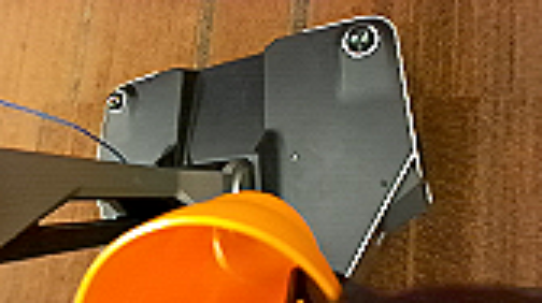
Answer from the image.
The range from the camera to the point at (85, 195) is 26.5 centimeters.
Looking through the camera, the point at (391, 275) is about 64.3 centimeters away.
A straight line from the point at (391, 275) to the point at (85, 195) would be 62.3 centimeters long.
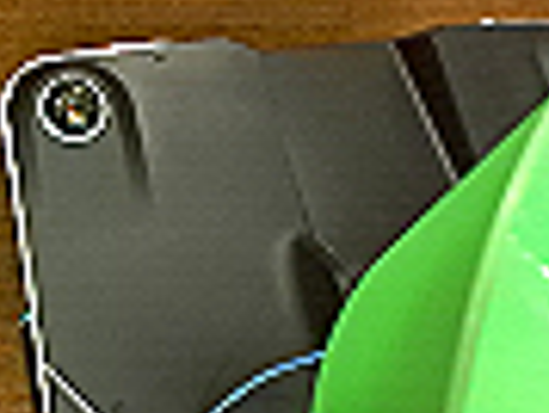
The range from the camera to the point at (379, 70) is 60.8 centimeters.
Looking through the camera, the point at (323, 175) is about 53.4 centimeters away.
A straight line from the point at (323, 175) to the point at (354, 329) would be 39.5 centimeters long.
